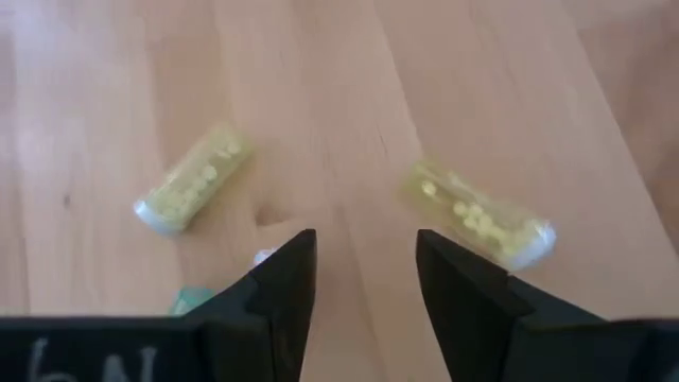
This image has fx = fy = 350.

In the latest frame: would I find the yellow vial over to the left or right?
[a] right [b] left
b
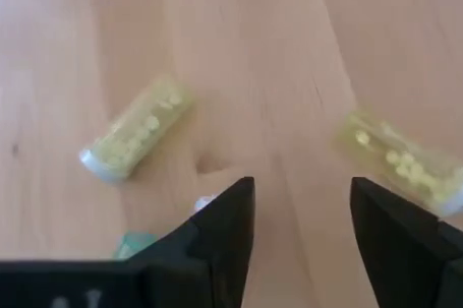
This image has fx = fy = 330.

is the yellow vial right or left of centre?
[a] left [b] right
a
